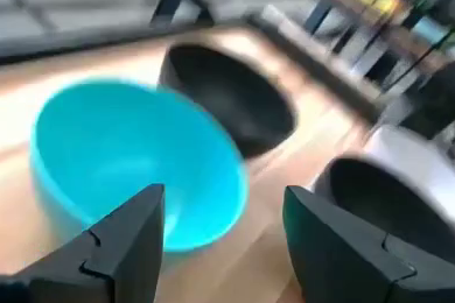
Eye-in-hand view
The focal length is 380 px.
How far must I translate sideways so my jaws align with the teal bowl at [125, 136]? Left 0.071 meters.
How far forward, along the gripper's axis, is the teal bowl at [125, 136] from the tips of the jaws? 0.204 meters.
